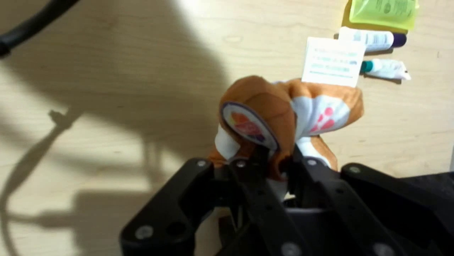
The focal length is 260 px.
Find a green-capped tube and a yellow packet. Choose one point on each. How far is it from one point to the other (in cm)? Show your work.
Green-capped tube: at (388, 68), depth ≈ 29.1 cm
Yellow packet: at (385, 14), depth ≈ 27.7 cm
Difference across the image ≈ 5.5 cm
Depth difference = 29.1 - 27.7 = 1.4 cm
Straight-line distance = √(difference across the image² + depth difference²) = √(5.5² + 1.4²) = 5.7 cm
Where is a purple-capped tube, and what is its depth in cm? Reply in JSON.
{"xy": [372, 38], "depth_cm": 27.2}
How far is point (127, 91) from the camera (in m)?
0.22
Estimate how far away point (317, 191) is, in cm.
10.9
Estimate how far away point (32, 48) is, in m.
0.19
